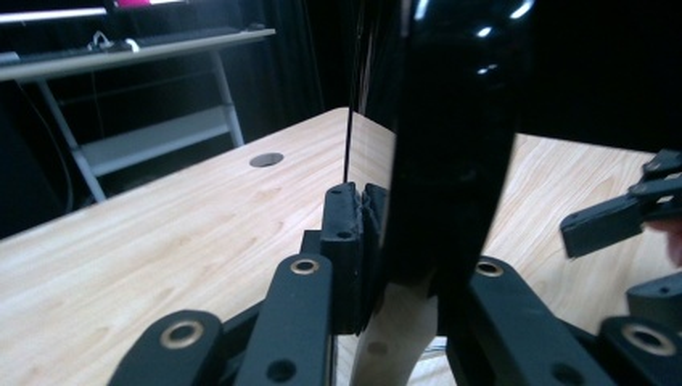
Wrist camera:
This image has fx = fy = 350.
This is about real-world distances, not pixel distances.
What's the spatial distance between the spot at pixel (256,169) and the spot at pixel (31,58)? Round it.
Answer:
About 132 centimeters.
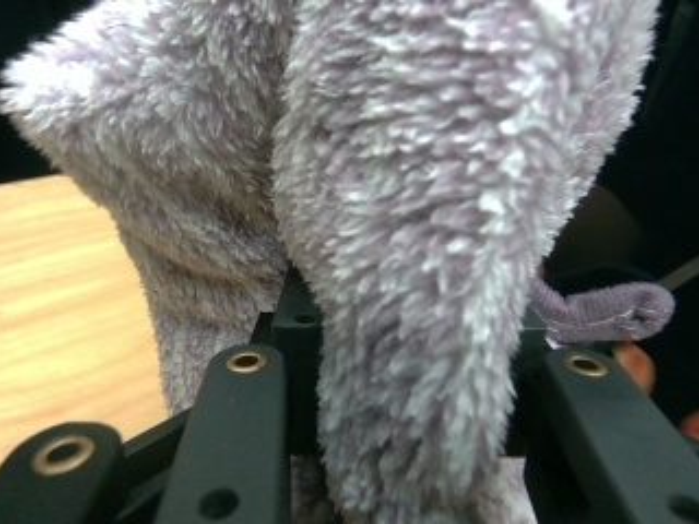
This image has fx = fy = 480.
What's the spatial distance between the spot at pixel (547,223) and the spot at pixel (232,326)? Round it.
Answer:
About 7 centimeters.
